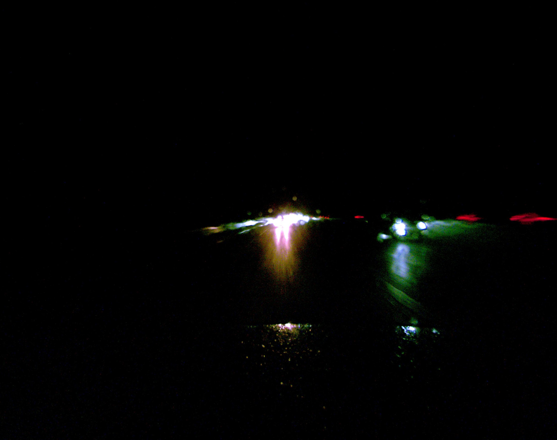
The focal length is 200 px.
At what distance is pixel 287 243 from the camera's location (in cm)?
1249

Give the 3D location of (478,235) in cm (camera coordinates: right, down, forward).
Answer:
(1288, 100, 1297)

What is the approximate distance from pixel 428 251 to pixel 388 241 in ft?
11.3

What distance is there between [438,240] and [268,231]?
15720 millimetres

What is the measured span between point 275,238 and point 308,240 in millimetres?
2770

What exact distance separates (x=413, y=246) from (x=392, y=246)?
902 millimetres

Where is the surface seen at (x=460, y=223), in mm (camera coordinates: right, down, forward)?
(14905, 271, 16524)

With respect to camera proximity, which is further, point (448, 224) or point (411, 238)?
point (448, 224)

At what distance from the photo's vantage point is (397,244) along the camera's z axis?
1082cm

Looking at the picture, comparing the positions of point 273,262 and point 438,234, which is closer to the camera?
point 273,262

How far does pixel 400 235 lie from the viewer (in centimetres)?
1401

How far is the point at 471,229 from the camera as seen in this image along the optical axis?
15.4 m

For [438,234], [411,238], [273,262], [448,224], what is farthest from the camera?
[448,224]

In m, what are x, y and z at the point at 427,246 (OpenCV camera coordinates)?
(7.17, 1.27, 9.74)

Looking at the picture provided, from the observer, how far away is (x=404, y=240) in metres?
12.1

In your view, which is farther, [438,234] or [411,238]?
[438,234]

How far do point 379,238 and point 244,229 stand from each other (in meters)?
16.6

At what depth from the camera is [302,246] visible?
36.8ft

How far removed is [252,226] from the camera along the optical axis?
33.3m

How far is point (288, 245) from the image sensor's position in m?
11.7

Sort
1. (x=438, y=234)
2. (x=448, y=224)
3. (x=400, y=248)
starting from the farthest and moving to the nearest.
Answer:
(x=448, y=224)
(x=438, y=234)
(x=400, y=248)

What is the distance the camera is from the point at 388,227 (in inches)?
540

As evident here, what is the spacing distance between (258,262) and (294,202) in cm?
485
